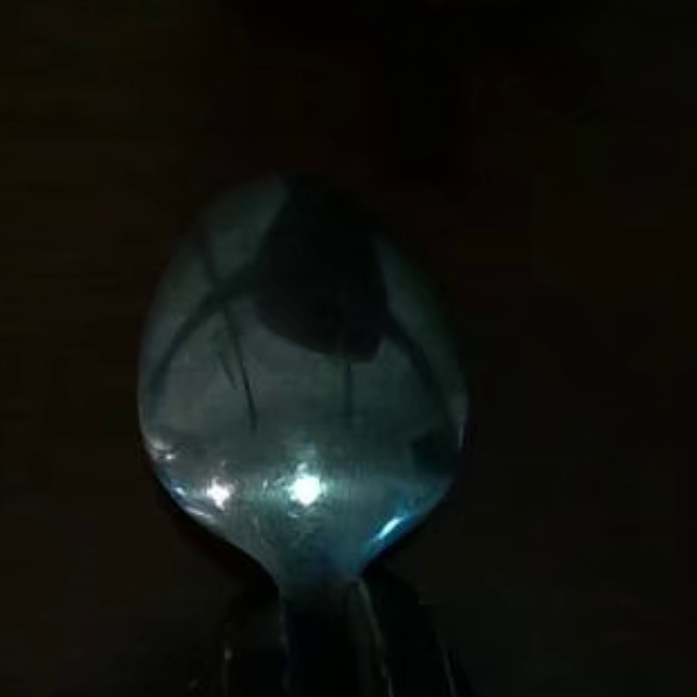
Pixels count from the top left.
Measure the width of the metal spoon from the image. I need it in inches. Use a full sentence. To fit around the metal spoon, the fingers should spread 1.5 in.
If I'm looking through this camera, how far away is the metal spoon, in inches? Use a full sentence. In this image, the depth of the metal spoon is roughly 3.9 in.
